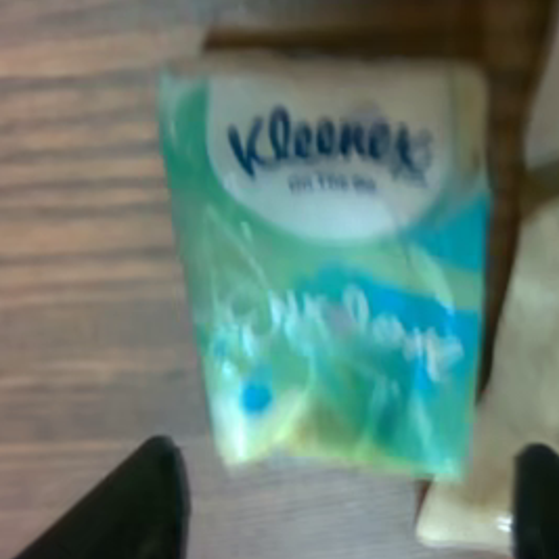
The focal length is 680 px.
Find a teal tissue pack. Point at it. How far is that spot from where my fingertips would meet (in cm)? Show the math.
Where the fingertips would meet: at (365, 477), depth ≈ 9.5 cm
Teal tissue pack: at (323, 149), depth ≈ 10.0 cm
Ahead = object depth - fingertip depth = 10.0 - 9.5 = 0.5 cm
Right of the fingertips ≈ -0.6 cm
Down from the fingertips ≈ -4.6 cm
Total distance = √(ahead² + right² + down²) = √(0.5² + (-0.6)² + (-4.6)²) = 4.7 cm
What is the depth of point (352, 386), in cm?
11.6
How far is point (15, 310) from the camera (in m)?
0.145
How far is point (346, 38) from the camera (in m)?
0.124
